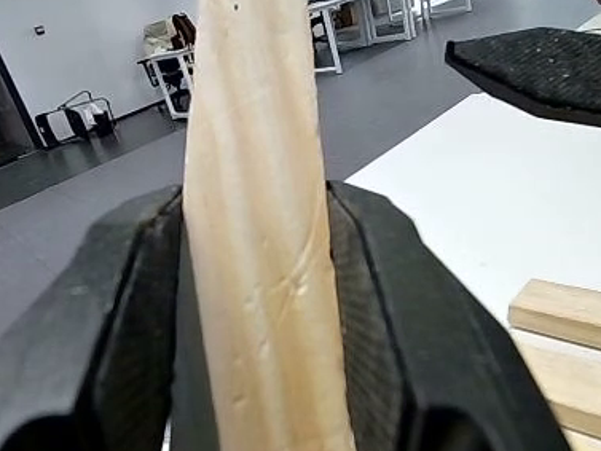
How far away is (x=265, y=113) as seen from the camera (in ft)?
0.307

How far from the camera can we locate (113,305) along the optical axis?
0.208 ft

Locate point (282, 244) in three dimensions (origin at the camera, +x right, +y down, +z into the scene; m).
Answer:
(-0.003, 0.003, 0.088)

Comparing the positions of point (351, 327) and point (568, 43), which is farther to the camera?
point (568, 43)

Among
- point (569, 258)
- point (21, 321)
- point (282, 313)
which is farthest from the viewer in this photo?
point (569, 258)

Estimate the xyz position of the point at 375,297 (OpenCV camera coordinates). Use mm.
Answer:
(10, 10, 66)

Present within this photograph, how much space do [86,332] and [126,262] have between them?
0.012 metres

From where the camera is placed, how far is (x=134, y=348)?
0.221 ft

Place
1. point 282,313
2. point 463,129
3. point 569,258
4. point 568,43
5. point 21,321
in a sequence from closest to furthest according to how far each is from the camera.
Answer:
point 21,321, point 282,313, point 568,43, point 569,258, point 463,129

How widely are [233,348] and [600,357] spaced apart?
0.821 ft

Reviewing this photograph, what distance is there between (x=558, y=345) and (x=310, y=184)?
24.4 cm

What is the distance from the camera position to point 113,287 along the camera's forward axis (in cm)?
6.5

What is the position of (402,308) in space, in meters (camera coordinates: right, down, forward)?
(0.013, 0.011, 0.064)

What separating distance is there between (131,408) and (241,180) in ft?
0.141

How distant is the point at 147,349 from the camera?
72mm

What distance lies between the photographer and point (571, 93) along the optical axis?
5.43 inches

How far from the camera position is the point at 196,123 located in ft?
0.316

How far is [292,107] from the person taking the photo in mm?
95

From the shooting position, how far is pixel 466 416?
5.6 cm

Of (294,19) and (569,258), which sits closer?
(294,19)

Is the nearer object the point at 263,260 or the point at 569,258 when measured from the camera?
the point at 263,260

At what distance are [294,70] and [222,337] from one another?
0.174ft
